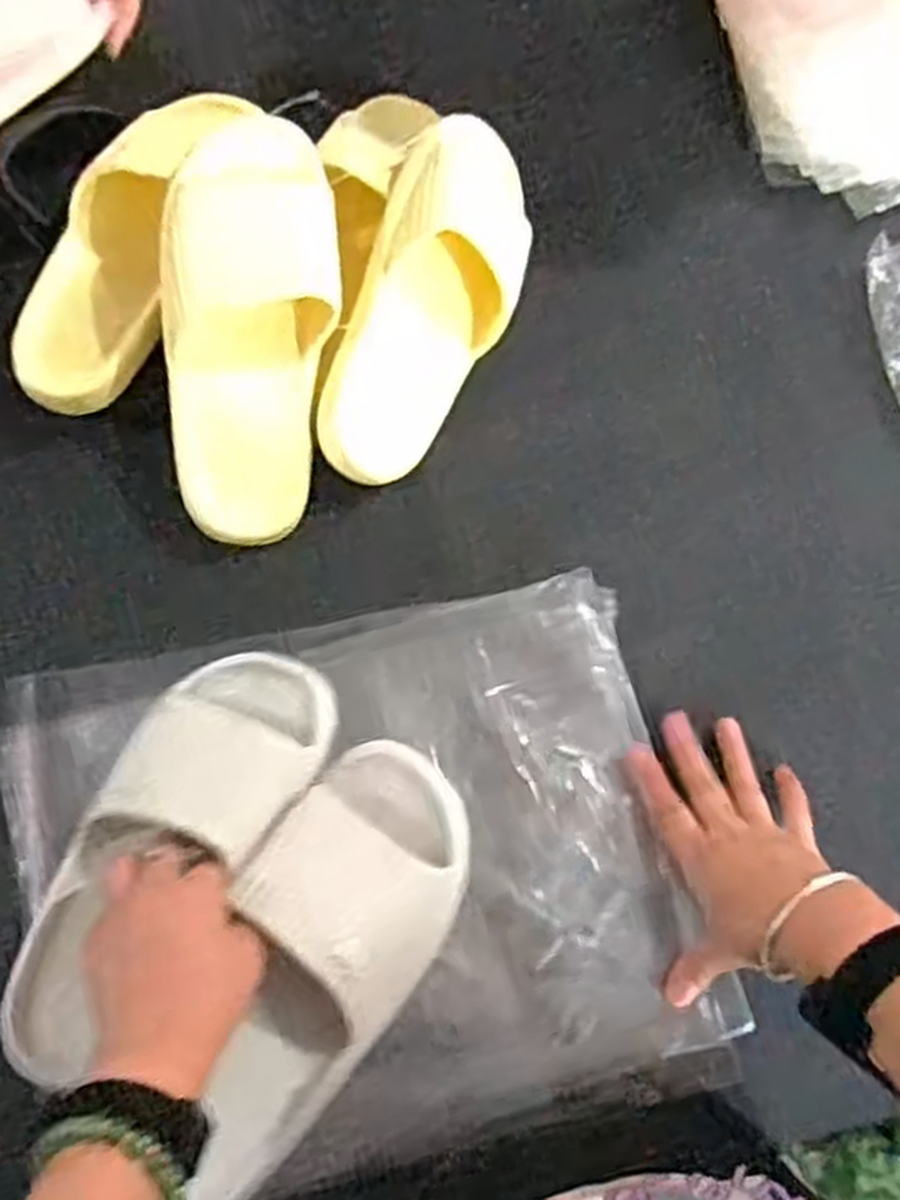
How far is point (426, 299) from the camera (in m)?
0.646
